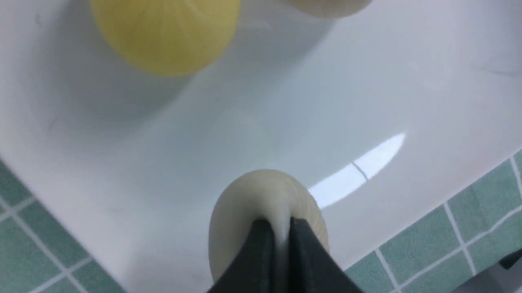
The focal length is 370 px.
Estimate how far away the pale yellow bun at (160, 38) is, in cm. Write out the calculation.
Actual size: about 4.4 cm
Edge pixels: (104, 38), (231, 38)
Apparent size = 231 - 104 = 127 px
Distance = focal length * actual size / apparent size = 370 * 4.4 / 127 = 12.8 cm
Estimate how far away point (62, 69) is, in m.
0.158
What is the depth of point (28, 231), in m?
0.179
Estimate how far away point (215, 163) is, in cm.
18.3
